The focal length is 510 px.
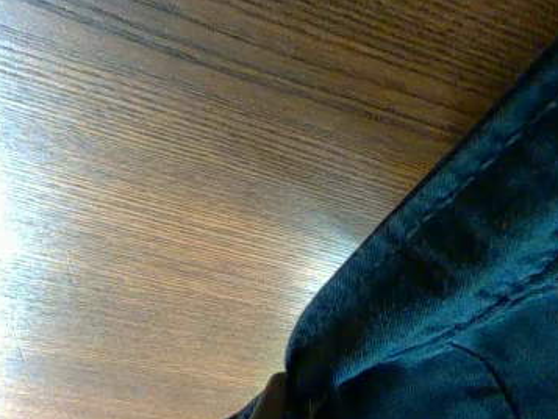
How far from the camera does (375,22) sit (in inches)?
5.55

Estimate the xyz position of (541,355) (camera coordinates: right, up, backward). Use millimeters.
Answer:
(111, -62, -206)

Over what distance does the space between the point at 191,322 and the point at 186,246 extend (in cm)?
5.4

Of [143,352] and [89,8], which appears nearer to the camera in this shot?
[89,8]

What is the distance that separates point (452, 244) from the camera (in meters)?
0.182

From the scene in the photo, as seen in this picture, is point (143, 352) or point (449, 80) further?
point (143, 352)

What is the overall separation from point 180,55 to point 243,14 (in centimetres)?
2.3

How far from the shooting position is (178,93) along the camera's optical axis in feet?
0.522

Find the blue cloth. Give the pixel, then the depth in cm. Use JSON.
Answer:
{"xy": [555, 280], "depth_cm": 18.8}

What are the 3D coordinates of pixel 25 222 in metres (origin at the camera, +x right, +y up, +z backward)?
(-0.098, -0.005, -0.201)

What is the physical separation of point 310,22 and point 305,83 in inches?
0.75

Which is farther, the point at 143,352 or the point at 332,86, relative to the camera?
the point at 143,352

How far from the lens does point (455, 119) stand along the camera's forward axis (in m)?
0.161

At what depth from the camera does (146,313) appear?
0.787 feet

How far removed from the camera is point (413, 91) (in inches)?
6.10

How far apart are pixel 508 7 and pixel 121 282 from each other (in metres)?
0.181

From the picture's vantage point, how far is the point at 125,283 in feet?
0.739

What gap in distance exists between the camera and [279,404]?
0.078 meters
